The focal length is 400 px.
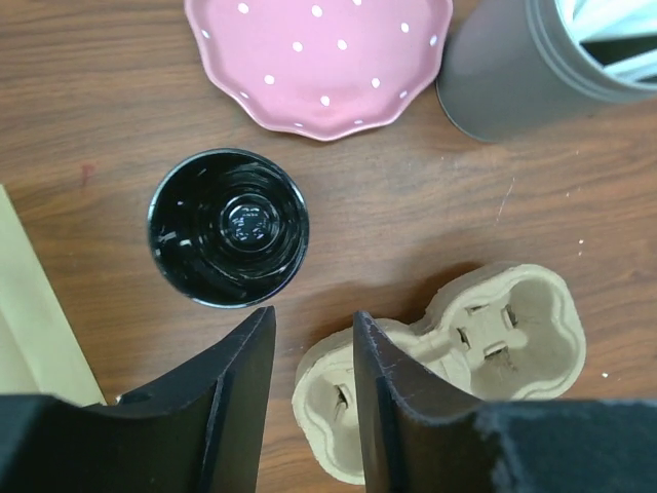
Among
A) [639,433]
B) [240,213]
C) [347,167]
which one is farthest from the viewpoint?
[347,167]

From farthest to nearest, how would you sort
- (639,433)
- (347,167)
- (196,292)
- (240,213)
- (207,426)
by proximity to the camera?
(347,167) > (240,213) > (196,292) > (207,426) > (639,433)

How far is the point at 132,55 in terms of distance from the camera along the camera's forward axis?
310 millimetres

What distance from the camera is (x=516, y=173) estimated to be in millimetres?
346

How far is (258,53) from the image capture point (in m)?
0.307

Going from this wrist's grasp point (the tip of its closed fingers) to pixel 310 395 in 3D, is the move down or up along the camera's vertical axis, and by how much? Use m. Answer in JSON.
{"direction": "down", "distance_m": 0.079}

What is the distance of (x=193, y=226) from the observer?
0.261 meters

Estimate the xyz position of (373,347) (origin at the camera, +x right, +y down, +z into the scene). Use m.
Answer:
(0.010, 0.025, 0.103)

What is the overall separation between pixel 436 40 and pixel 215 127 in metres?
0.188

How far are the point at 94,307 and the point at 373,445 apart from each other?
0.326 metres

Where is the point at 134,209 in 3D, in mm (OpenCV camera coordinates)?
(-162, -33, 323)

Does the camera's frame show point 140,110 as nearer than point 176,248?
No

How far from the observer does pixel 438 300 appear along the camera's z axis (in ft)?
0.973

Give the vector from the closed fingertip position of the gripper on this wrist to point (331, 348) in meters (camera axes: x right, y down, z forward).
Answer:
(0.005, 0.044, 0.131)

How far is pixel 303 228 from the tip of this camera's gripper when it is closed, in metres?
0.099

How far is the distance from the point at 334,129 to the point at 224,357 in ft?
0.818

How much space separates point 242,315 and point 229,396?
269 mm

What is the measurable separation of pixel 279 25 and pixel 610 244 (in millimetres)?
343

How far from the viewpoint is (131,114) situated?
0.315 meters

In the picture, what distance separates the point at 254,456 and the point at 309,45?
0.296m

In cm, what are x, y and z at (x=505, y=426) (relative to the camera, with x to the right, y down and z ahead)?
(1.4, 1.5, 3.3)

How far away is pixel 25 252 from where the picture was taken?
1.015ft

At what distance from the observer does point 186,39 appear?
0.312 meters

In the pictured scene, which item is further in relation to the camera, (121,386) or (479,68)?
(121,386)

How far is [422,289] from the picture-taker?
351 millimetres

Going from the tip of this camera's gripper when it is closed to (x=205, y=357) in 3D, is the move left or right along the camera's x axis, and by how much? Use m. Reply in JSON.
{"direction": "left", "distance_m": 0.023}
